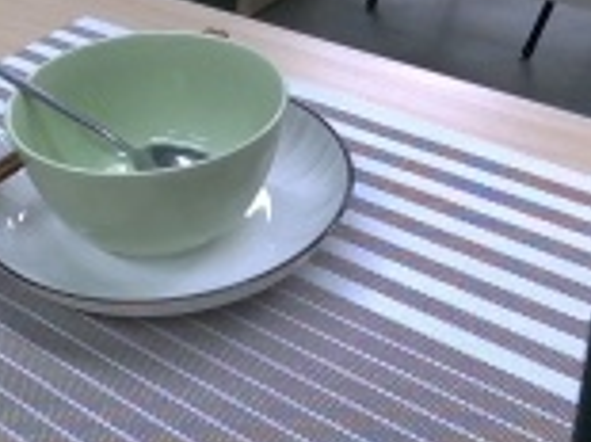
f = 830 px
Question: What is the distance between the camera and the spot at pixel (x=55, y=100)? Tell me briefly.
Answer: The z-distance from the camera to the spot at pixel (x=55, y=100) is 37.6 centimetres.

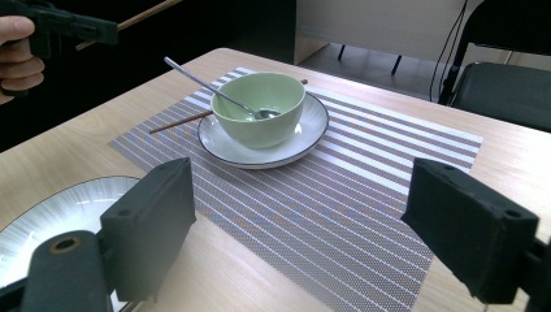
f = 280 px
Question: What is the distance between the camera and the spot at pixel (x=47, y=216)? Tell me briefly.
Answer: The z-distance from the camera to the spot at pixel (x=47, y=216) is 30.2 centimetres.

